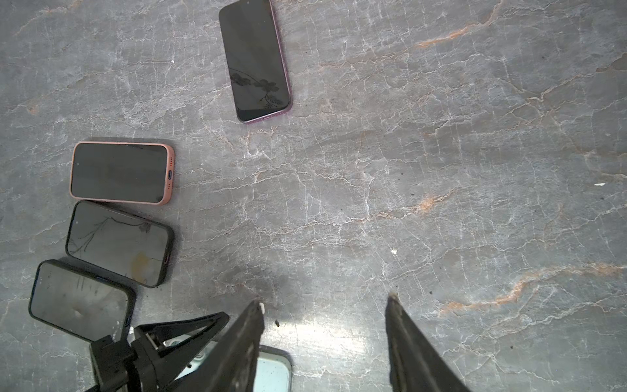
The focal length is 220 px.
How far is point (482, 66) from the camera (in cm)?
23.8
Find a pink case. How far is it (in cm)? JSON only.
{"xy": [120, 173], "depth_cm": 29.1}
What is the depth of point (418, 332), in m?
0.076
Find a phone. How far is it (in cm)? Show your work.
Position in the image: (255, 61)
Opposite edges: (227, 64), (282, 54)
Size in pixels = √((282 - 227)² + (64 - 54)²) = 56 px
True size ≈ 7.2 cm
Depth = focal length · true size / size in pixels = 220 · 7.2 / 56 = 28.3 cm
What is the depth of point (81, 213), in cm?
29.6
